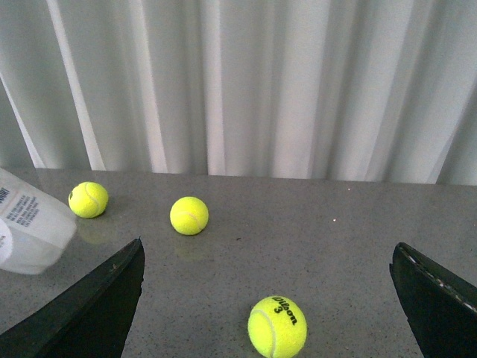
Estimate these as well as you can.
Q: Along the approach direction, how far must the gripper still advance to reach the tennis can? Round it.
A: ~19 cm
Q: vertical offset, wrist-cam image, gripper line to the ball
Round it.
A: Down by 22 cm
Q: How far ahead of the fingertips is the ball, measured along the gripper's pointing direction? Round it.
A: ~12 cm
